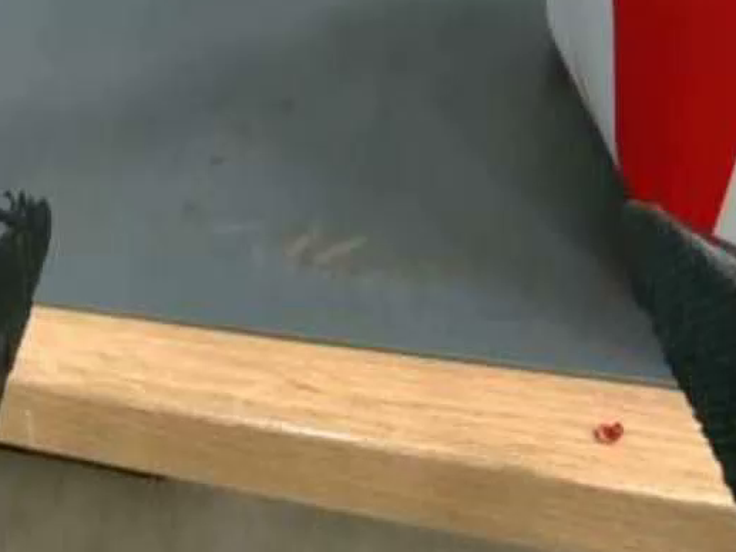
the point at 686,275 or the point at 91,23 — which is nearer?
the point at 686,275

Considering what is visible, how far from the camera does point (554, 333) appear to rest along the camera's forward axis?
0.795ft

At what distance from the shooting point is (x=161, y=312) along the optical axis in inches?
9.55

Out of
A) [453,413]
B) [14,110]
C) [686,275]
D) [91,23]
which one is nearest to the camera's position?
[686,275]

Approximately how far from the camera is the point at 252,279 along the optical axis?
25.7cm

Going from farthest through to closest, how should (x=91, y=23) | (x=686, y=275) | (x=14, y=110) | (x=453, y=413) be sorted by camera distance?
(x=91, y=23) → (x=14, y=110) → (x=453, y=413) → (x=686, y=275)

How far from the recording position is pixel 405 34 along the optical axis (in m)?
0.44

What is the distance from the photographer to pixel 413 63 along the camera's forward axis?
40.4cm

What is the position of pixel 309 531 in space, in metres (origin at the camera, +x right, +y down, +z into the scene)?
(-0.101, 0.311, 1.155)

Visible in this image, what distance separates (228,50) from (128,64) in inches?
2.42

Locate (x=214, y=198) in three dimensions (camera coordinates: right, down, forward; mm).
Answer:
(-68, -26, 296)

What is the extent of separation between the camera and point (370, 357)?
23.2cm

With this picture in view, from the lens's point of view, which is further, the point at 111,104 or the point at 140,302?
the point at 111,104

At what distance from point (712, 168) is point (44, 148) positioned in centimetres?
28.4

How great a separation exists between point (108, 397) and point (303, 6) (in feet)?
1.04

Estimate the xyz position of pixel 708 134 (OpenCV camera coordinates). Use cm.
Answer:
(10.1, -3.3, 22.1)

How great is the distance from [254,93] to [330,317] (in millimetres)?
164

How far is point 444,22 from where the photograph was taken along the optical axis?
0.46m

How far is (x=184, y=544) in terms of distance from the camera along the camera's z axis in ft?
3.69

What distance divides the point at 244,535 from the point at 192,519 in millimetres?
91

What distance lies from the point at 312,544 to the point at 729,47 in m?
1.02

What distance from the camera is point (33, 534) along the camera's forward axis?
1.12 m

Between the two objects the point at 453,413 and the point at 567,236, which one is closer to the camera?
the point at 453,413
